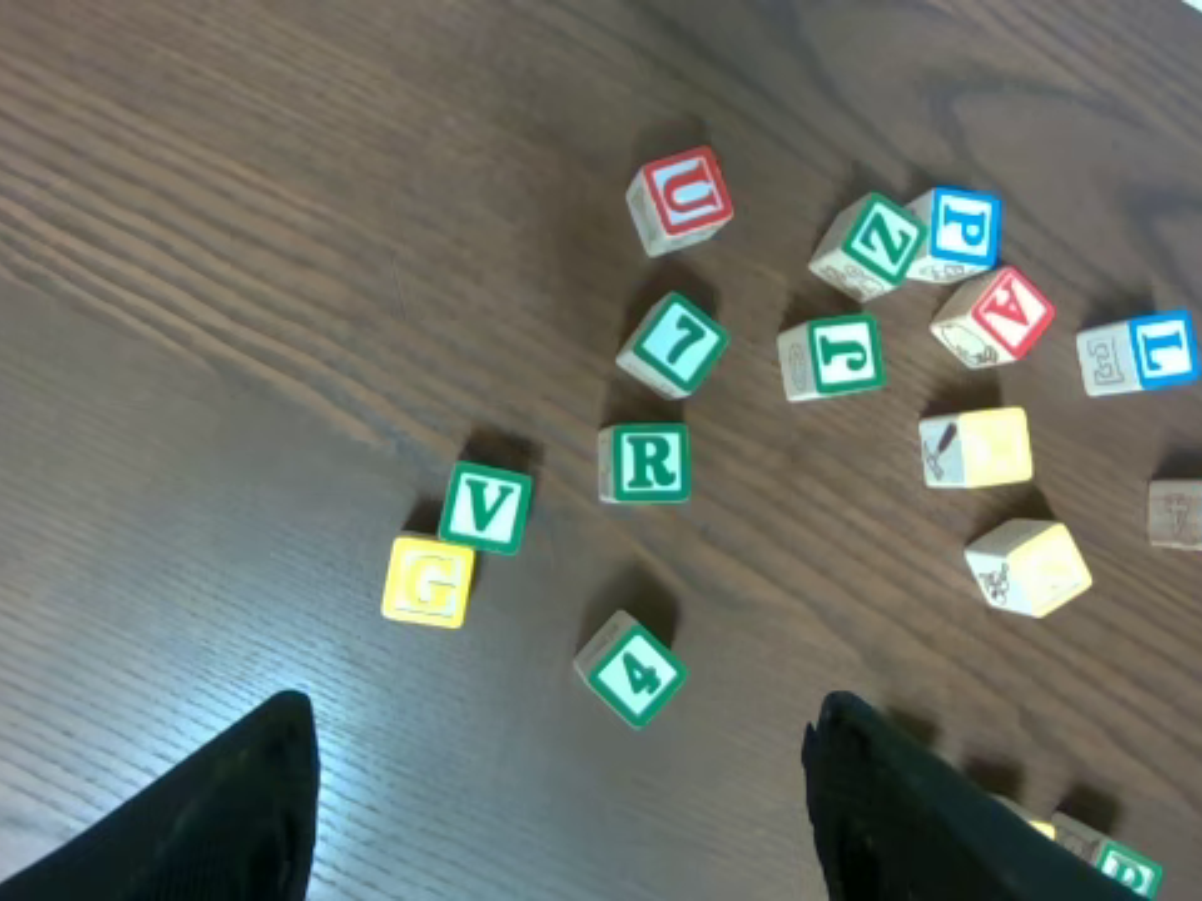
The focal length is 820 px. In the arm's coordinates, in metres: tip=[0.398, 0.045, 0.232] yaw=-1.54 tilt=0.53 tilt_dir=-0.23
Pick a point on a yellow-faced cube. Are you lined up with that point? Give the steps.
Yellow-faced cube: at (426, 584)
Where the gripper would land: (466, 573)
Gap right in the picture ~ -0.014 m
Gap up in the picture ~ -0.005 m
Picture right, in the arm's axes = (cos(yaw), sin(yaw)) = (cos(-1.54), sin(-1.54)) = (0.031, -1.000)
Picture up, in the arm's axes = (-sin(yaw), cos(yaw)) = (1.000, 0.031)
Move = gap right * picture right + gap up * picture up = -0.014 * (0.031, -1.000) + (-0.005) * (1.000, 0.031) = (-0.005, 0.014) m
New position = tip + move = (0.398, 0.045) + (-0.005, 0.014) = (0.393, 0.059) m
Distance to move = sqrt((-0.005)**2 + 0.014**2) = 0.015 m
Lined up (within 0.02 m)? 0.015 < 0.02, so yes
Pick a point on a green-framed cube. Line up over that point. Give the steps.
Green-framed cube: at (492, 491)
Where the gripper would land: (466, 573)
Gap right in the picture ~ 0.009 m
Gap up in the picture ~ 0.030 m
Picture right, in the arm's axes = (cos(yaw), sin(yaw)) = (cos(-1.54), sin(-1.54)) = (0.031, -1.000)
Picture up, in the arm's axes = (-sin(yaw), cos(yaw)) = (1.000, 0.031)
Move = gap right * picture right + gap up * picture up = 0.009 * (0.031, -1.000) + 0.030 * (1.000, 0.031) = (0.030, -0.008) m
New position = tip + move = (0.398, 0.045) + (0.030, -0.008) = (0.428, 0.037) m
Distance to move = sqrt(0.030**2 + (-0.008)**2) = 0.031 m
Lined up before the move (within 0.02 m)? 0.031 >= 0.02, so no
